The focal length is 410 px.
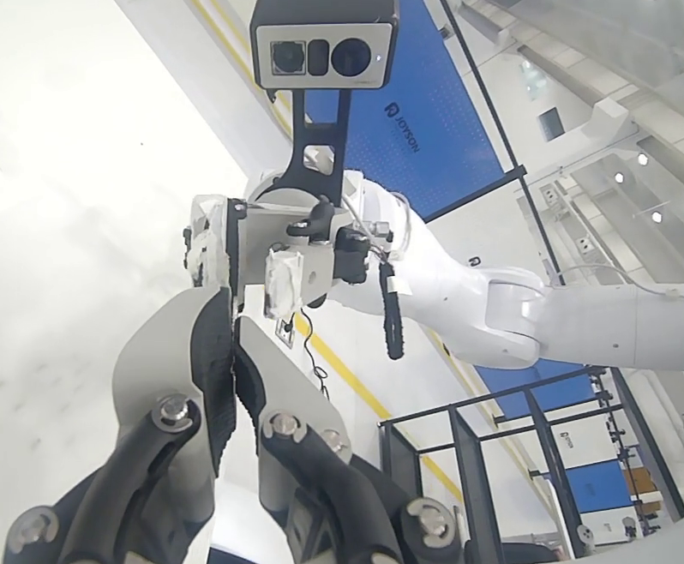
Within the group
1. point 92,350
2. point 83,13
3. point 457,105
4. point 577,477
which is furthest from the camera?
point 577,477

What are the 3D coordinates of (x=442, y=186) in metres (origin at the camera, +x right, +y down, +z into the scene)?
(0.736, -0.709, 3.387)

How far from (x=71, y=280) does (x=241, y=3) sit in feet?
9.86

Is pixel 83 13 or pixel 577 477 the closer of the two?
pixel 83 13

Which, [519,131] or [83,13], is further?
[519,131]

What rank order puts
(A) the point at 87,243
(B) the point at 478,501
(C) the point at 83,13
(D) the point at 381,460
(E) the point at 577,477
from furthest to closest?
(E) the point at 577,477 → (D) the point at 381,460 → (B) the point at 478,501 → (C) the point at 83,13 → (A) the point at 87,243

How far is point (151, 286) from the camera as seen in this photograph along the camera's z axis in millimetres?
349

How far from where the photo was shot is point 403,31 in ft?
8.96

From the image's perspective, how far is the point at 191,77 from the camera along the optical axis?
229.2cm

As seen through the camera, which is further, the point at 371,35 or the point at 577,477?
the point at 577,477

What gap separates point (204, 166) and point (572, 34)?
23.443 ft

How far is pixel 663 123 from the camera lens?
5.50 meters

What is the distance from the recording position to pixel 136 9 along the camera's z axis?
2.03 m

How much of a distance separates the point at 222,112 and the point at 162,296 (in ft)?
7.89

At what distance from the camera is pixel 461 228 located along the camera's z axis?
3.91m

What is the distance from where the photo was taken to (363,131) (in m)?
3.15

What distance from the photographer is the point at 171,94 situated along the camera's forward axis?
53.2 centimetres

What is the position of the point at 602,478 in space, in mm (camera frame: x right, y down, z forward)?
(3120, 2366, 5309)

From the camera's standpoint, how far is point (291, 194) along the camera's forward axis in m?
0.25

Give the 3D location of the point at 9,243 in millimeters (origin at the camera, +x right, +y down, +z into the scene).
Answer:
(-224, -29, 240)

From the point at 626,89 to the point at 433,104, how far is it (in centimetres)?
410.5

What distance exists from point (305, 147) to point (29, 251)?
0.20 metres

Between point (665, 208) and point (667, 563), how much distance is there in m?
6.34
